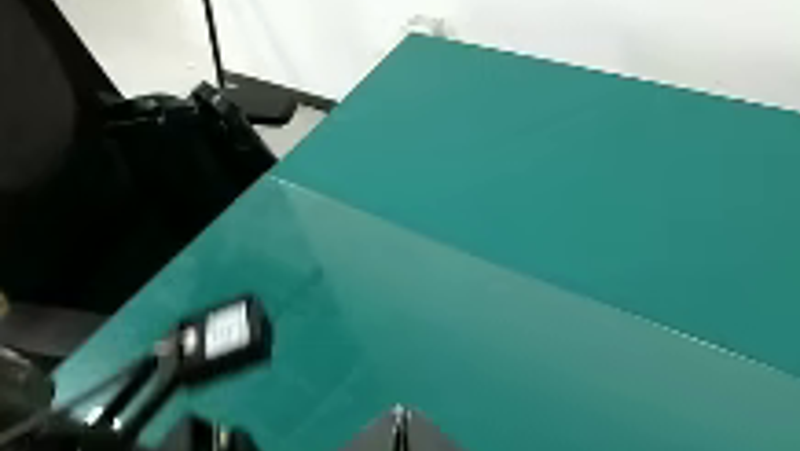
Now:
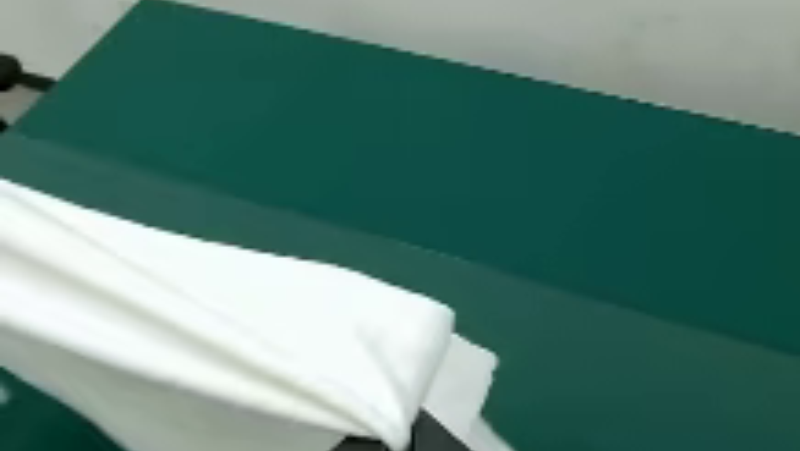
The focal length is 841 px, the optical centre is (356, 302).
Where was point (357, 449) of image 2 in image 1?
on the gripper
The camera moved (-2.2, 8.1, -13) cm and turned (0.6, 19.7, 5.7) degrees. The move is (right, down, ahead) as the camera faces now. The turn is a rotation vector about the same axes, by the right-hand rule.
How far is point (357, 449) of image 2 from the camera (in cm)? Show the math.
Match in image 1: it moves with the camera, so can't triangulate
Depth by eye ≈ 14.4 cm
